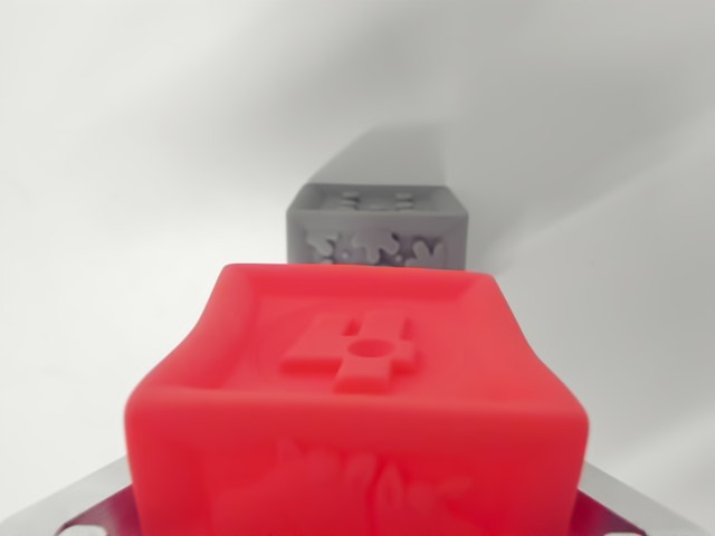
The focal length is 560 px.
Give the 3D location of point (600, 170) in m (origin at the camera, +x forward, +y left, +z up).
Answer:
(0.214, -0.088, 0.037)

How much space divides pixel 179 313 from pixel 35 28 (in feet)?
0.382

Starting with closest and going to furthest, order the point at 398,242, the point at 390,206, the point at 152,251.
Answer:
1. the point at 398,242
2. the point at 390,206
3. the point at 152,251

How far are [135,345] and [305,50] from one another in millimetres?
139

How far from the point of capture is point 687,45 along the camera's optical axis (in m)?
0.200

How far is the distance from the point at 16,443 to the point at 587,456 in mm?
255

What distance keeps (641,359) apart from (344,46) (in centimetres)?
17.3

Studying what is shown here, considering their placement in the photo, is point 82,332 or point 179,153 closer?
point 179,153

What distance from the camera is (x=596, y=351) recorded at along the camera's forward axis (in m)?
0.236

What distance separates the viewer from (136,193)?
0.723ft

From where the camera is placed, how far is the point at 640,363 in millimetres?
238

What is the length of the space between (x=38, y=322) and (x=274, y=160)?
12.2 cm

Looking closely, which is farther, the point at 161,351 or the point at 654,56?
the point at 161,351

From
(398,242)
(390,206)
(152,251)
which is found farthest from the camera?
(152,251)

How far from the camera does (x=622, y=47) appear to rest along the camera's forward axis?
20.1cm

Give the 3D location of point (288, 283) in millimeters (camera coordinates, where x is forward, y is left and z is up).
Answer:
(104, 14, -2)

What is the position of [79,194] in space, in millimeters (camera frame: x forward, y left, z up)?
(221, 111, 29)

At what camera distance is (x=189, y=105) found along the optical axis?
210mm

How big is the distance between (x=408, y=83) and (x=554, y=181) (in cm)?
6.6

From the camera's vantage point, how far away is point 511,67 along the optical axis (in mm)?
203

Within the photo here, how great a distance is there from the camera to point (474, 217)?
22.0cm

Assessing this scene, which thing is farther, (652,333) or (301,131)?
(652,333)

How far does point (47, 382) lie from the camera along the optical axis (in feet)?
0.809
